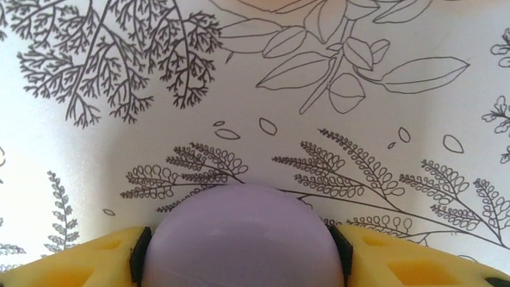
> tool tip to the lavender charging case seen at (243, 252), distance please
1.7 cm
